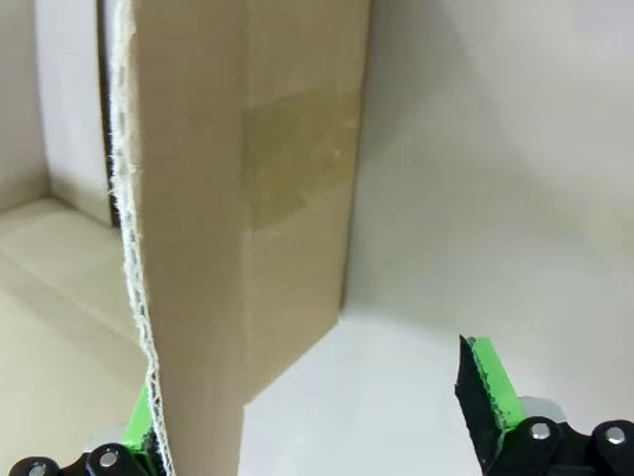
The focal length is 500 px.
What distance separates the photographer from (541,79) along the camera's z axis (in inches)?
8.44

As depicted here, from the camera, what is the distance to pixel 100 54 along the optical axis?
14.20 inches

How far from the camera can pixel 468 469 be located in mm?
316

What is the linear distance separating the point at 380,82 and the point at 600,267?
0.487ft

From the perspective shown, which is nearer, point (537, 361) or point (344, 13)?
point (344, 13)

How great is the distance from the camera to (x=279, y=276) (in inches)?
9.13

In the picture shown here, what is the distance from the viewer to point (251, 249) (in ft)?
0.65

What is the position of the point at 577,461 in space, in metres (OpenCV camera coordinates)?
(0.056, 0.047, 0.091)

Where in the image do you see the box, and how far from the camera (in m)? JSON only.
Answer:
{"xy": [9, 275], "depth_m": 0.316}

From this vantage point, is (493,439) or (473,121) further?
(473,121)

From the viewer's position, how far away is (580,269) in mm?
234

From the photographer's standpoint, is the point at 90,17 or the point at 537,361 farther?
the point at 90,17

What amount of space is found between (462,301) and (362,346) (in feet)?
0.27

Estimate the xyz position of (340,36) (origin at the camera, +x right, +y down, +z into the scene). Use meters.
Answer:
(0.011, -0.092, 0.219)

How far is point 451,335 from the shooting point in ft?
0.95

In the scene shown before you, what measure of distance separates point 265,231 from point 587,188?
0.15 metres

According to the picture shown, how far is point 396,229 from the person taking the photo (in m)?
0.29

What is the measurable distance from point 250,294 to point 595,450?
0.494 feet
